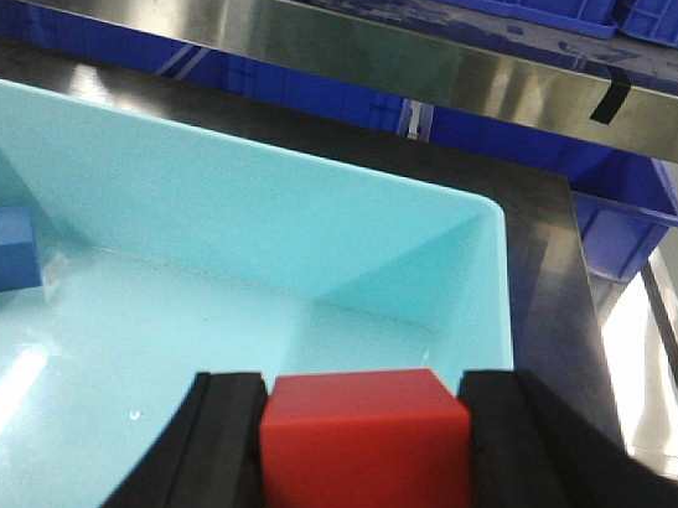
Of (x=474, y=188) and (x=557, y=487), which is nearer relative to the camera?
(x=557, y=487)

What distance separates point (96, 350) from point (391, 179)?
7.40 inches

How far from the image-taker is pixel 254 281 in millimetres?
400

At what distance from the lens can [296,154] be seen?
34.1 cm

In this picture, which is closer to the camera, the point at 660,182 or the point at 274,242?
the point at 274,242

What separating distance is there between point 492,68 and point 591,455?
1.588ft

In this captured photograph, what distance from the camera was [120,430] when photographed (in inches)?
12.22

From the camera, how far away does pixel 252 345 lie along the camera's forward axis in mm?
363

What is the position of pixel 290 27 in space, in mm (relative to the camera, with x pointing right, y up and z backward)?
(-41, 195, -527)

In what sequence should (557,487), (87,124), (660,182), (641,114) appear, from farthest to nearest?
(660,182) > (641,114) > (87,124) > (557,487)

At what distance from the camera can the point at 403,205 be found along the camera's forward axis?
0.347 meters

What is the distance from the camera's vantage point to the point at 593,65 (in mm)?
526

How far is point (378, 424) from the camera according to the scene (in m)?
0.095

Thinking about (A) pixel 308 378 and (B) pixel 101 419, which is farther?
(B) pixel 101 419

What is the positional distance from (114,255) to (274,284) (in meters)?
0.104

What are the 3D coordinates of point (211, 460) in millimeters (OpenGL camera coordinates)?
(-17, -28, -85)

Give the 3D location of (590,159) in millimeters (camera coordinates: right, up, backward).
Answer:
(546, 206, -1315)

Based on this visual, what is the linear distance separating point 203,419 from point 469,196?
0.877ft

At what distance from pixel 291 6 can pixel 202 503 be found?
50.1 cm

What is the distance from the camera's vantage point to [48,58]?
584 mm

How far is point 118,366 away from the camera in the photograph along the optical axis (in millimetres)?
338

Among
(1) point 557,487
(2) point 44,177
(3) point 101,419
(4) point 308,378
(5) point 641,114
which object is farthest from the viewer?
(5) point 641,114

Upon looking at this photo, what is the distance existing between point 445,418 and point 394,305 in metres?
0.297
